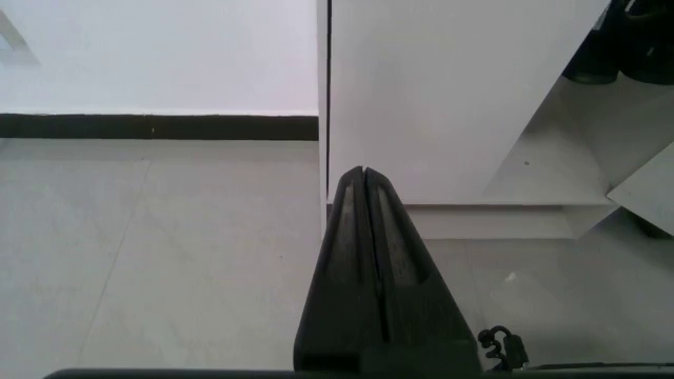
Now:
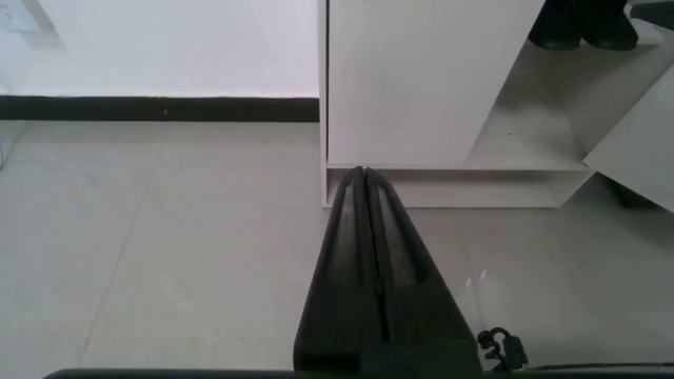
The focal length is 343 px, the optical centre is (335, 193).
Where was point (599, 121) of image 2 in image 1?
[629, 155]
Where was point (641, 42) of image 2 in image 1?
out of view
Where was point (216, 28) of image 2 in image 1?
[205, 44]
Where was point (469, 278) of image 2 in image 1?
[481, 321]
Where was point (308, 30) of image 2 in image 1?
[306, 45]
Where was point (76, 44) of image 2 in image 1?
[52, 60]
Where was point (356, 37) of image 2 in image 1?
[362, 72]
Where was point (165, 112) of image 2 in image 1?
[153, 130]
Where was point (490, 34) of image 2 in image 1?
[517, 68]
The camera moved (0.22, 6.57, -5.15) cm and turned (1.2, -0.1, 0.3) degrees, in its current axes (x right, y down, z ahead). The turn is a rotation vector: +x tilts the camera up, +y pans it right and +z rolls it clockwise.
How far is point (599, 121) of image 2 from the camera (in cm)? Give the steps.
Match in image 1: (629, 155)
Lens distortion: small
Without the rotation = (629, 155) rotated by (-1.2, 0.1, -0.3) degrees = (629, 161)
Shift in y = 161 - 121 = 40 px
Pixels from centre = 161 - 193 = -32 px
Depth = (focal length × move down - pixels from centre × move ahead) / shift = (343 × 6.57 - (-32) × (-5.15)) / 40 = (2253.51 - 164.8) / 40 = 2088.71 / 40 = 52.2 cm
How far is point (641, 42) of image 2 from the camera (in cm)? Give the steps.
Match in image 1: out of view, so can't triangulate
Depth ≈ 43.5 cm
